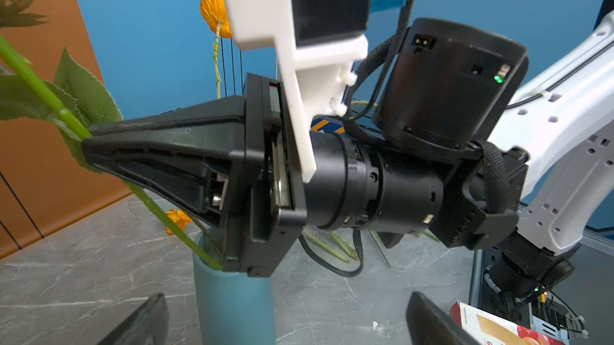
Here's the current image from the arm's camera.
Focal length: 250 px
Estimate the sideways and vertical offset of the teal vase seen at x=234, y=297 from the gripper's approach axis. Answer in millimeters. It's 48 millimeters to the left and 120 millimeters down in the gripper's frame.
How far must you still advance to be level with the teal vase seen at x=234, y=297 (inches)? 3.7 inches from the fingertips.
